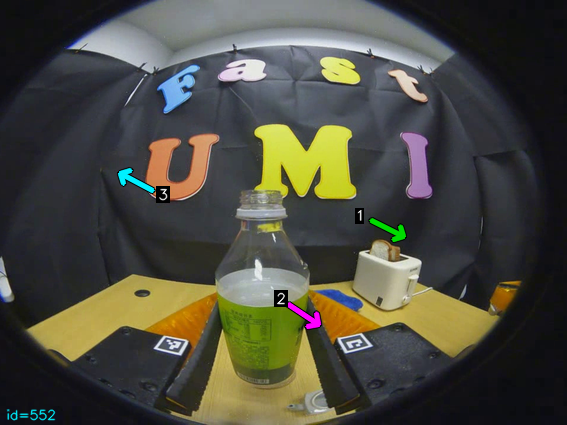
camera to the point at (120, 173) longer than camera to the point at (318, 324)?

yes

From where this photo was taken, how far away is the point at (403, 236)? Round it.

Estimated at 65 cm.

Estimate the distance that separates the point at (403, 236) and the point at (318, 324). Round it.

Just about 73 cm.

